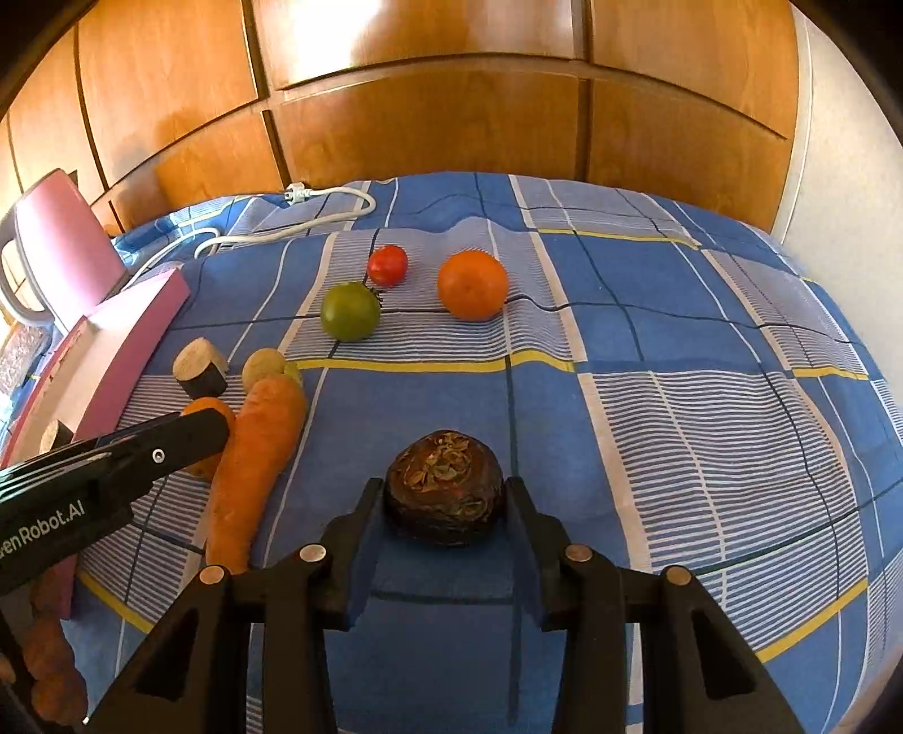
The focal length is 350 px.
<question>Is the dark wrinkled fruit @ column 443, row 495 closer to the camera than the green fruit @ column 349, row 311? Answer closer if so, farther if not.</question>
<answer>closer</answer>
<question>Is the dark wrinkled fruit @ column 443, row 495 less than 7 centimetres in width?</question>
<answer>yep</answer>
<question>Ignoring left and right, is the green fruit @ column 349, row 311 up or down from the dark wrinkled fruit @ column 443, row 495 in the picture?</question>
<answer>up</answer>
